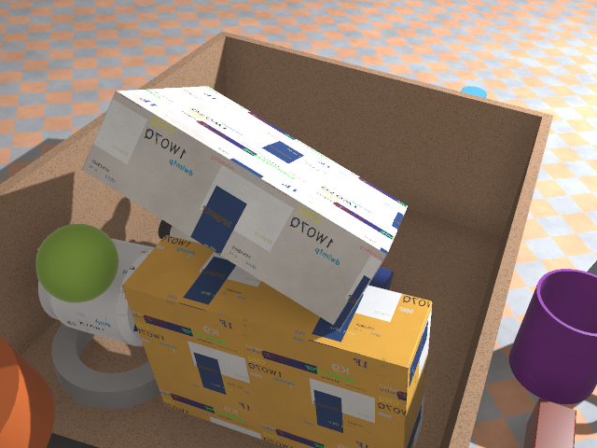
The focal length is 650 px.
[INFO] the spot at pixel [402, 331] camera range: 0.42 metres
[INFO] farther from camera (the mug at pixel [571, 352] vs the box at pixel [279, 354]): the mug
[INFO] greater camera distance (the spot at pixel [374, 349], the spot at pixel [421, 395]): the spot at pixel [421, 395]
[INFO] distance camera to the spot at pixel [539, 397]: 0.61 metres
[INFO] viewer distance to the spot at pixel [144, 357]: 0.61 metres
